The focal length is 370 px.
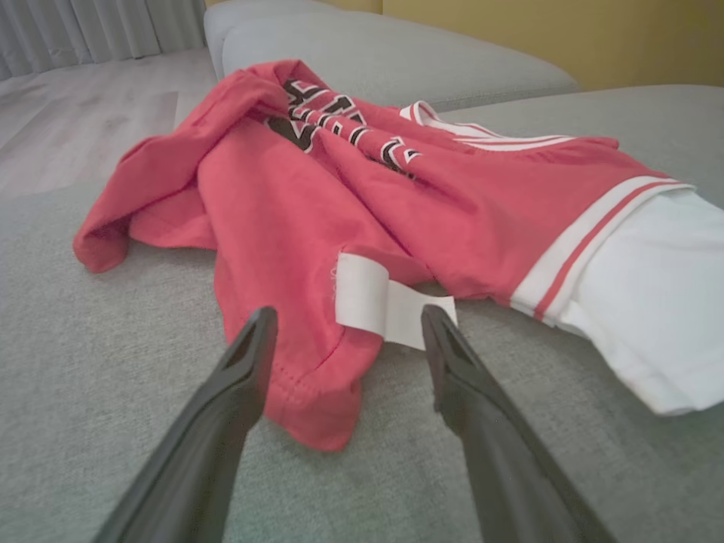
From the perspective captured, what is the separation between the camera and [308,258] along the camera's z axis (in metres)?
0.16

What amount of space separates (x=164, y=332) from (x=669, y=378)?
7.58 inches

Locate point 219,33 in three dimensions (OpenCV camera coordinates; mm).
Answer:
(-544, -907, 1401)

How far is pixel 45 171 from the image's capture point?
4.005 feet

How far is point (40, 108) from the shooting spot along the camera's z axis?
186.1cm

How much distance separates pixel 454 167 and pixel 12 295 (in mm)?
251

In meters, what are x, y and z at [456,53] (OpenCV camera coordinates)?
(0.168, -0.389, 0.673)

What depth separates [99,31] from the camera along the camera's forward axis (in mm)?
2669

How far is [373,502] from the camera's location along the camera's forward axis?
109 mm

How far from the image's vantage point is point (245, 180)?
0.604ft

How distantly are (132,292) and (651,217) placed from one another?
0.867ft

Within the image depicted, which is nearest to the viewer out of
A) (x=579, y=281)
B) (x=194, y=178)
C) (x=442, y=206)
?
(x=579, y=281)

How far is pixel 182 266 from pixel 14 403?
90mm

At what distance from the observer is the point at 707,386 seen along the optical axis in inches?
4.68

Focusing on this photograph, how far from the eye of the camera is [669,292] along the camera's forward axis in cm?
15.0

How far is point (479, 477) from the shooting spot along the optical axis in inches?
2.73

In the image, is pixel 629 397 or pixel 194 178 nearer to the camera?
pixel 629 397

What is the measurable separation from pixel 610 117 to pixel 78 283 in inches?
16.81

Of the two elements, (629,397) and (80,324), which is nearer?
(629,397)

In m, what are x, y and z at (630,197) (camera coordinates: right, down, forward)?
(0.142, -0.039, 0.199)

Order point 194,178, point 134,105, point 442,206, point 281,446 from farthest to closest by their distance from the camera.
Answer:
point 134,105 > point 194,178 > point 442,206 > point 281,446

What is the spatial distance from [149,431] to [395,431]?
8.7cm

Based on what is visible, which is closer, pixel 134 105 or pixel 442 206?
pixel 442 206
